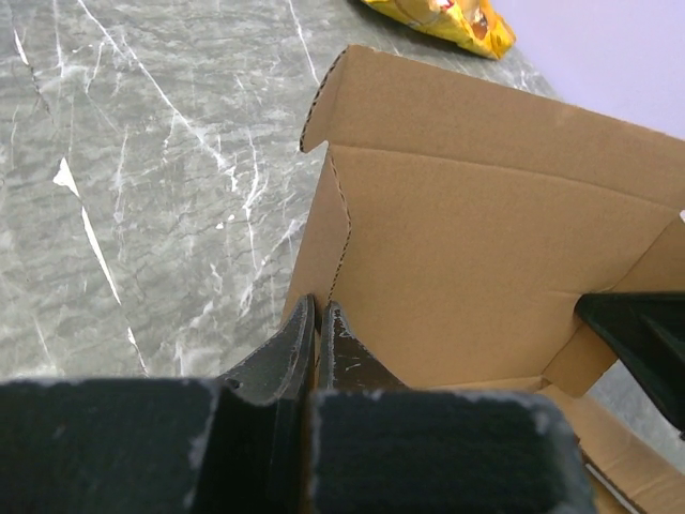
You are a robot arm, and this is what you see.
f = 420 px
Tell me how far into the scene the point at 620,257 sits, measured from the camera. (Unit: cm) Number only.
22.4
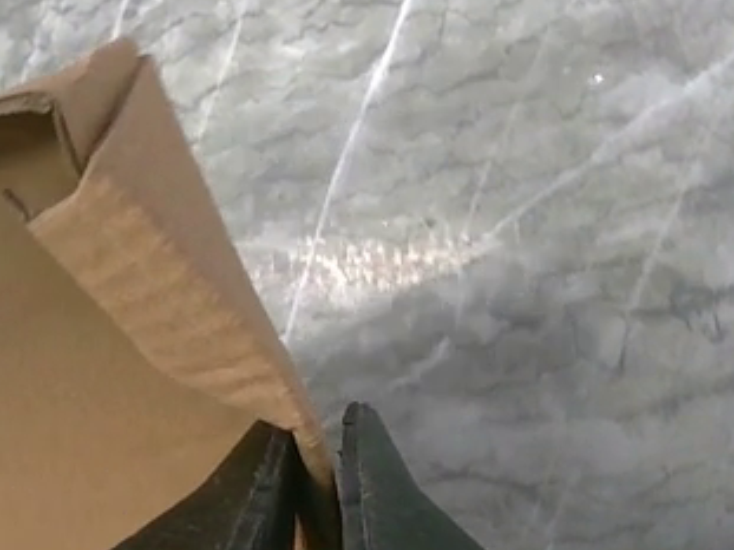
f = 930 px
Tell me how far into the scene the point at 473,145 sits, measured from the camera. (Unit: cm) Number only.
21.5
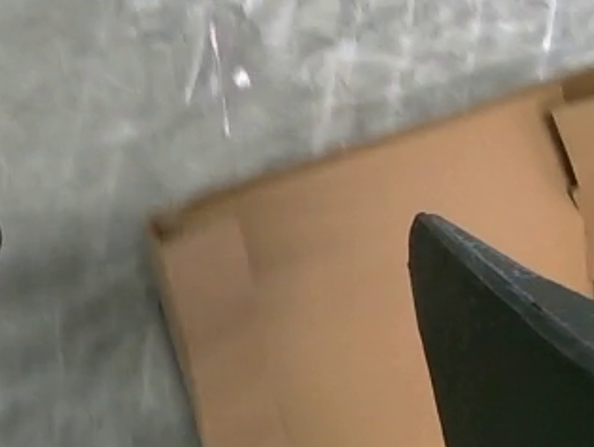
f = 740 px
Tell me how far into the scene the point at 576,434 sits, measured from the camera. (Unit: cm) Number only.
8.2
